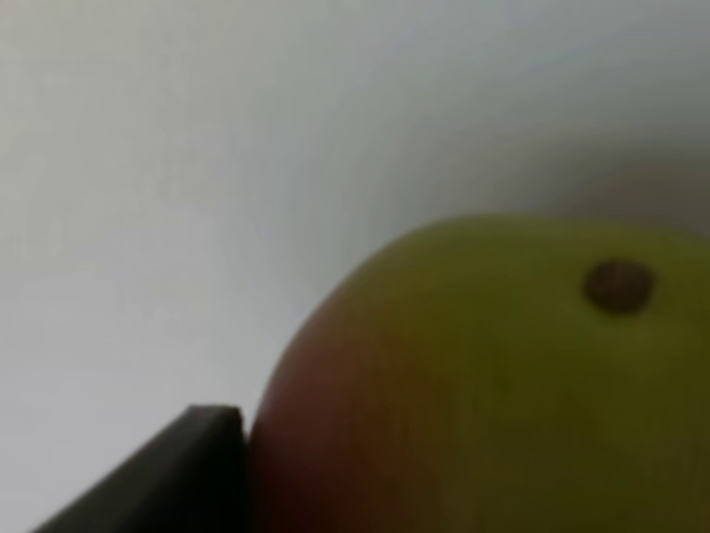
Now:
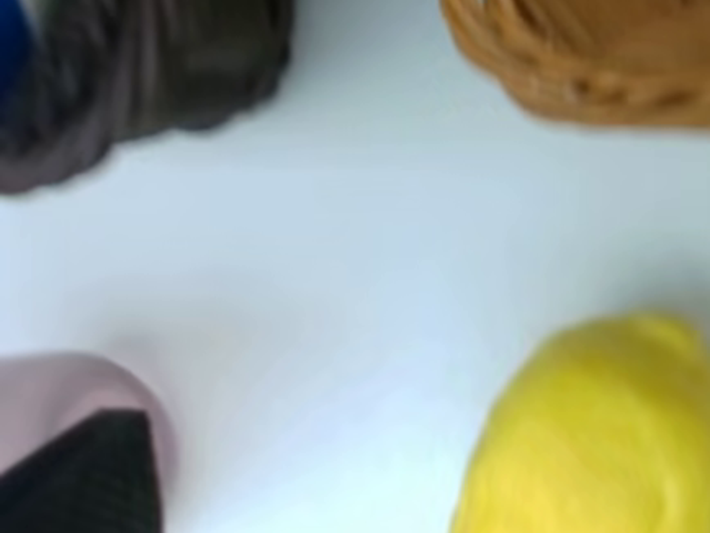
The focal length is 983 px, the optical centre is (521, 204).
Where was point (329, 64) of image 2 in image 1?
out of view
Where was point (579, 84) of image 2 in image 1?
out of view
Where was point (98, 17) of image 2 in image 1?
out of view
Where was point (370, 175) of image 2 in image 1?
out of view
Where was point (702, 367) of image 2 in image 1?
out of view
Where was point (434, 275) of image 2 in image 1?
out of view
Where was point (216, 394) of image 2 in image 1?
out of view
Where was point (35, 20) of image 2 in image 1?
out of view
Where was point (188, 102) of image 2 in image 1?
out of view
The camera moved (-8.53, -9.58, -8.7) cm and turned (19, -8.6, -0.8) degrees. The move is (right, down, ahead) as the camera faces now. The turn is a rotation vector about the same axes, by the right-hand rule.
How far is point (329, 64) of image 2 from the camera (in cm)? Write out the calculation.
Same point in image 1: out of view, so can't triangulate
Depth ~ 27.7 cm
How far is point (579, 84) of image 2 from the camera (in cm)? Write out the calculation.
Same point in image 1: out of view, so can't triangulate
Depth ~ 18.4 cm
